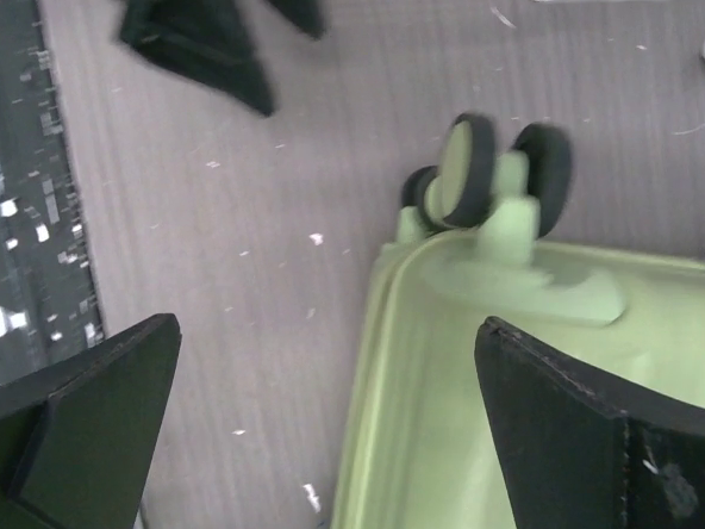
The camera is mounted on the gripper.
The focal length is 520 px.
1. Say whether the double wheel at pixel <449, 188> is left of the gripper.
Nope.
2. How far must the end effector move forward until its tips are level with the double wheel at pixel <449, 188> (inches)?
3.9 in.
